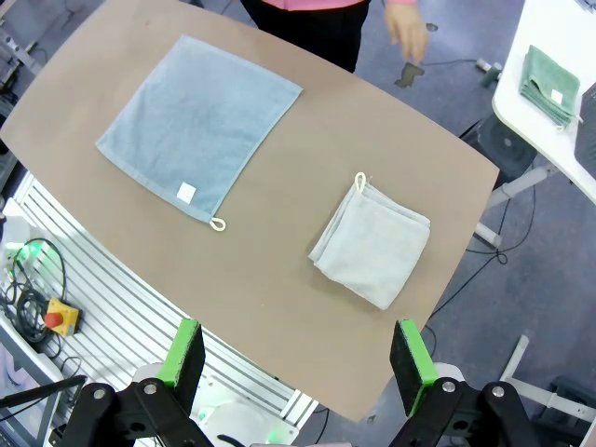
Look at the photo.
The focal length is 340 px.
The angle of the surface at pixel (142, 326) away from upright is 89 degrees.
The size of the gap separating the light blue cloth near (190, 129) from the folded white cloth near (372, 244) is 19.2 centimeters.
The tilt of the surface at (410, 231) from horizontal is 6 degrees.
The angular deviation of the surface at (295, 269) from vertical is 90 degrees.
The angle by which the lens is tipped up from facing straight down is 11 degrees.
